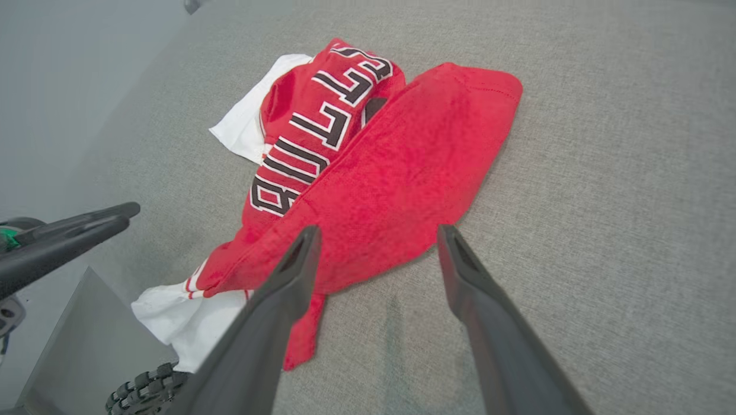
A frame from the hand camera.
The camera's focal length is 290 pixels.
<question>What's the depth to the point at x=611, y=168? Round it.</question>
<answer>Approximately 19cm</answer>
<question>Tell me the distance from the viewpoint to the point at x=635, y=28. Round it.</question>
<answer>Approximately 24cm</answer>
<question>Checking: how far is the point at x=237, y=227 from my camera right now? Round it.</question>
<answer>Approximately 28cm</answer>
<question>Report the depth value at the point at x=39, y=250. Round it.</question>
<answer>Approximately 17cm</answer>
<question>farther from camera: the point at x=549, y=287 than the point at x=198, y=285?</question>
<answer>No</answer>
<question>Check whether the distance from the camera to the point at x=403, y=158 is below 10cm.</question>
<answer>No</answer>
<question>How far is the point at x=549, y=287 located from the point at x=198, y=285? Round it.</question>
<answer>Approximately 24cm</answer>
